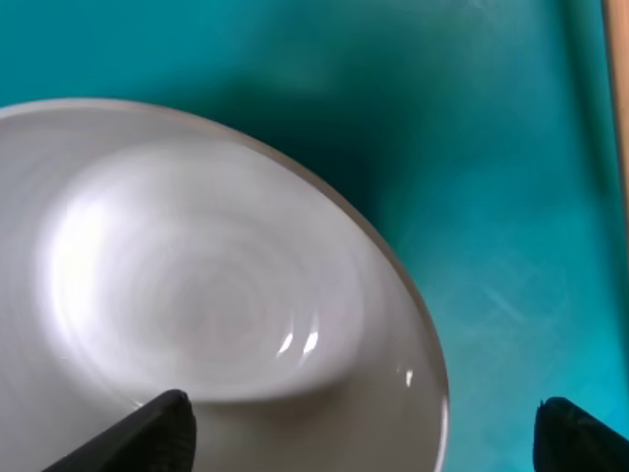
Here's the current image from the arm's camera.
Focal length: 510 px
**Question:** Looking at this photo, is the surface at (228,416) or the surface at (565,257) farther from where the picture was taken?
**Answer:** surface at (228,416)

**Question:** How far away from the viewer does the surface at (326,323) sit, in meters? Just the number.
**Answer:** 0.137

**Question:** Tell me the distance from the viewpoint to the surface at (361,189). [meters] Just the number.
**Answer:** 0.129

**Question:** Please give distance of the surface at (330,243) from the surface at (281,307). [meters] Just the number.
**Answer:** 0.024

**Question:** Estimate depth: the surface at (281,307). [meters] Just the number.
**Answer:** 0.139

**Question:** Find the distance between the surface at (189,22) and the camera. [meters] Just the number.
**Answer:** 0.122

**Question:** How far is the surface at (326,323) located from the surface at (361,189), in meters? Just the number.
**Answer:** 0.037

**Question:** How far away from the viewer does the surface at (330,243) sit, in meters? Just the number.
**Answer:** 0.128

